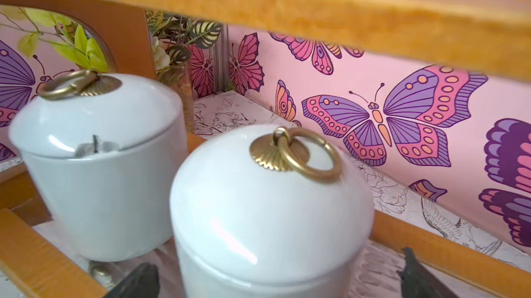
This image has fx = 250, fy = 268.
**Tell me how far the end effector's fingertips are from the white canister seen at <272, 230>.**
roughly 1.3 inches

